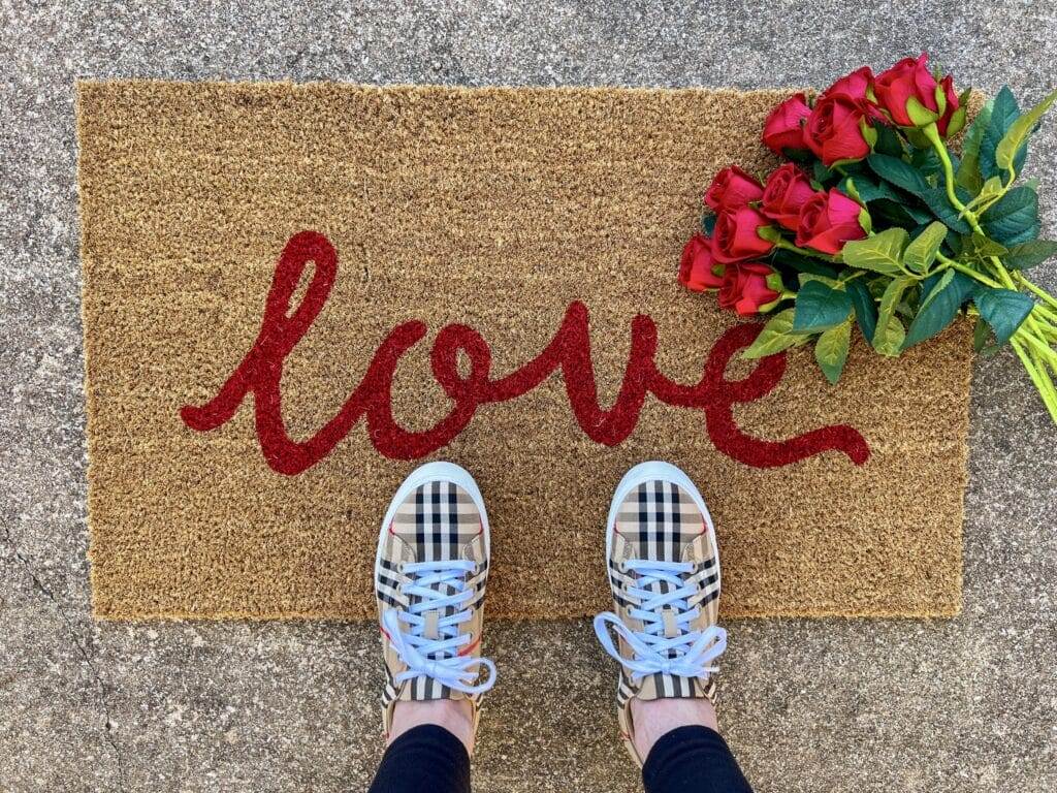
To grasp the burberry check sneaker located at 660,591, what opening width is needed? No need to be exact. about 90 mm
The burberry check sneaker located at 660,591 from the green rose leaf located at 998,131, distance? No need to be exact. about 443 mm
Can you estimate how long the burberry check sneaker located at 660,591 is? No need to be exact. about 257 mm
